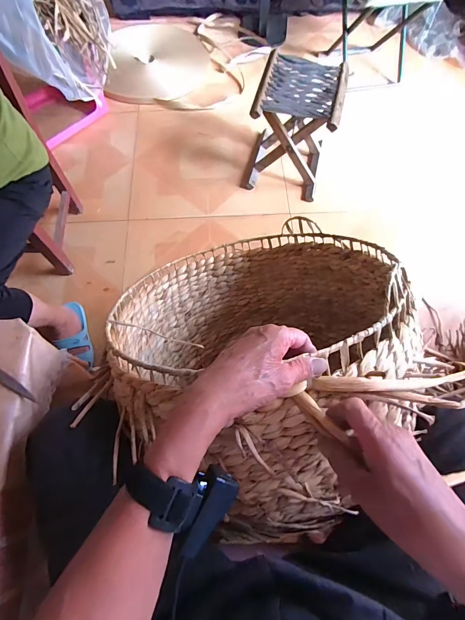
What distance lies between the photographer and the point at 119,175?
1197 millimetres

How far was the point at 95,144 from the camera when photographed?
1.222 metres

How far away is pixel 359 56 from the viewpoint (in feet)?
5.085

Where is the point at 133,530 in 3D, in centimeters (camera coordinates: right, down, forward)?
(-7.2, 16.1, 22.9)

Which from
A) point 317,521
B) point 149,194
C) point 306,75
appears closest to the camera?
point 317,521

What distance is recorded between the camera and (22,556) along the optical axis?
1.439 feet

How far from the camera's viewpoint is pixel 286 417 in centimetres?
35.8

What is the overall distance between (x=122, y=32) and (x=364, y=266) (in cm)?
153.1

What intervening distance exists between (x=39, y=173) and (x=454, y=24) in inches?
79.35

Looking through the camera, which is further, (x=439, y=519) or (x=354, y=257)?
(x=354, y=257)

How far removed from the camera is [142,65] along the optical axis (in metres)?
1.452

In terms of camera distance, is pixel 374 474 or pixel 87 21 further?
pixel 87 21

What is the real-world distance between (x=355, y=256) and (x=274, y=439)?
42.8 centimetres

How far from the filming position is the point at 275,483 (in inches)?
15.03

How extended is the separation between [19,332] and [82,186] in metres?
0.842

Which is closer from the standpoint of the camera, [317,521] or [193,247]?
[317,521]

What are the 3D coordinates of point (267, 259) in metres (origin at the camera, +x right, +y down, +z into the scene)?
(0.087, -0.124, 0.779)

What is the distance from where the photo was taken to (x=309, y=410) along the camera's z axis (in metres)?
0.332

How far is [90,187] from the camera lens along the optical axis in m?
1.170

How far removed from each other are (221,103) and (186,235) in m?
0.728

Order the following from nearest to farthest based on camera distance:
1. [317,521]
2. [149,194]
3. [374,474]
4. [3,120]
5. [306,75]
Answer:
1. [374,474]
2. [317,521]
3. [3,120]
4. [306,75]
5. [149,194]

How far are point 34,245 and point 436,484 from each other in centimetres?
98.3

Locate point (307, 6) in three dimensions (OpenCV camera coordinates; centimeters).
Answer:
(38.1, -154.5, 159.8)
